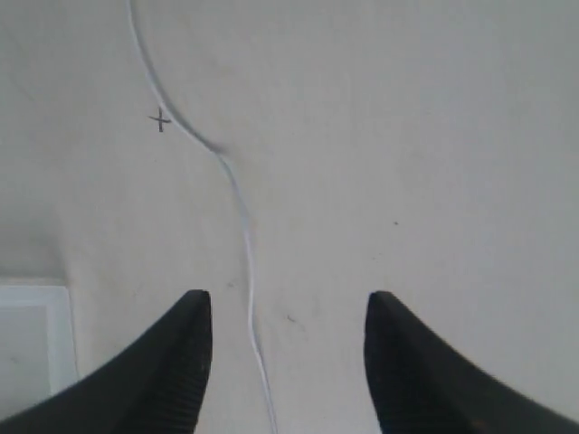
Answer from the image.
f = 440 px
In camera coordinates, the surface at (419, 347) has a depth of 8.8 centimetres.
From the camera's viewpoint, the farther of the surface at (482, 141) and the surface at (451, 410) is the surface at (482, 141).
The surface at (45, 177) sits 19.7 centimetres from the camera.
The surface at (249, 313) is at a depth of 20.7 centimetres.
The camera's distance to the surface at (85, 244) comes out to 20.2 centimetres.
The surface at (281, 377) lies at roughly 21.2 centimetres from the camera.
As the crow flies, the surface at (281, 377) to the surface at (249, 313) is 3.6 centimetres.
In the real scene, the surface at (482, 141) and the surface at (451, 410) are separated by 15.3 centimetres, point to point.
